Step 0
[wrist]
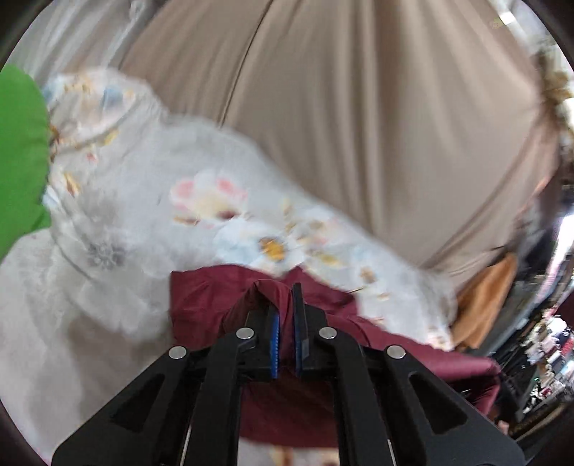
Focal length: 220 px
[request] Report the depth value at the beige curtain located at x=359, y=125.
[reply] Somewhere near 52.0 cm.
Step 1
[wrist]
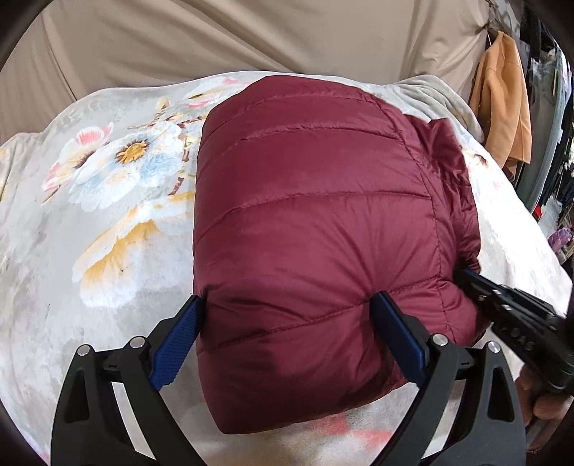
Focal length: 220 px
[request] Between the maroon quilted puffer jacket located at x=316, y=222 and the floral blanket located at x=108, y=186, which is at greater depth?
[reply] My answer is the floral blanket.
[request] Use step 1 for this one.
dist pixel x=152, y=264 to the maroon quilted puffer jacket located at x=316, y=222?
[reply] Just about 15.3 cm.
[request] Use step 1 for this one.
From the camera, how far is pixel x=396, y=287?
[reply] I'd estimate 11.2 cm.
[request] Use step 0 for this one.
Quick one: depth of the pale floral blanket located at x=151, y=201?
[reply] Its depth is about 37.2 cm.
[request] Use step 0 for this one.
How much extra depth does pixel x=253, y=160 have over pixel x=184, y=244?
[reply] I'd say 24.1 cm.
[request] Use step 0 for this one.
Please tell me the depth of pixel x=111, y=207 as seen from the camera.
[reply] 29.7 cm.
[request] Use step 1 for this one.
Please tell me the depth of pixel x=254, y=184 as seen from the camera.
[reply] Maybe 12.2 cm.
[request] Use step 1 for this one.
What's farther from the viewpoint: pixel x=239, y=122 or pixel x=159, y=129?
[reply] Probably pixel x=159, y=129.
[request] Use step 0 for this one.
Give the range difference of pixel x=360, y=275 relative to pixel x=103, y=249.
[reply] I'd say 36.7 cm.
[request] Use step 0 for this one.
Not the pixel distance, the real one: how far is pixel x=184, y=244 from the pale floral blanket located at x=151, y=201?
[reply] Looks like 11.9 cm.
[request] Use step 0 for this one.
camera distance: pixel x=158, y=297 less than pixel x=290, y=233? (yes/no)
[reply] yes
